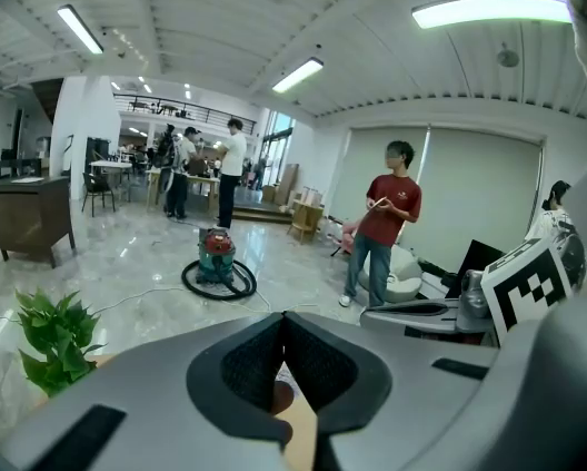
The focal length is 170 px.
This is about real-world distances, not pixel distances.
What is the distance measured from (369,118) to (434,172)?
5.119 ft

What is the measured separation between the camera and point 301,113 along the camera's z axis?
3592 millimetres

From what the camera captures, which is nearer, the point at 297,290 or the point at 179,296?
the point at 179,296

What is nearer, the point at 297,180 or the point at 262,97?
the point at 262,97

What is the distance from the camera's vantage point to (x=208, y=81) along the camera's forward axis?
2420mm

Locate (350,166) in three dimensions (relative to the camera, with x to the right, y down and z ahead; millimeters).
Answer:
(1236, -1463, 3360)

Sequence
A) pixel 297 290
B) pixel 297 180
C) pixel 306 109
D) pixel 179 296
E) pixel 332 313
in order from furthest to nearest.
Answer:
pixel 297 180 > pixel 306 109 > pixel 297 290 > pixel 332 313 > pixel 179 296

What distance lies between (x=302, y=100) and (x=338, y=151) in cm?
140.0

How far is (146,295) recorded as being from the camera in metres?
1.00

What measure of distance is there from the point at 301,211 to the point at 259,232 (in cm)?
90.0

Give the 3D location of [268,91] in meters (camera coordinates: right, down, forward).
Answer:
(-0.499, -3.084, 2.906)

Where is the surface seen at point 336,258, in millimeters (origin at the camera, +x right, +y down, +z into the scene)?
(713, 392, 2770)

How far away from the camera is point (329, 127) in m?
3.60

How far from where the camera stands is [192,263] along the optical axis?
1.53m

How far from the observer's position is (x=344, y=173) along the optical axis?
3.50 meters

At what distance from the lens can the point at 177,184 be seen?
2365mm

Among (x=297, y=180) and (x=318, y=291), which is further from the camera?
(x=297, y=180)

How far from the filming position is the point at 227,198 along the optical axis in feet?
8.39

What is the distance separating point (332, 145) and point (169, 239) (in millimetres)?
3698

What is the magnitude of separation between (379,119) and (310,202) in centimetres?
202.6

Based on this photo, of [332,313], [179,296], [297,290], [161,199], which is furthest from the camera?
[161,199]

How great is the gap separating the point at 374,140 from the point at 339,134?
0.84 metres

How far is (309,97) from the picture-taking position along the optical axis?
113.88 inches
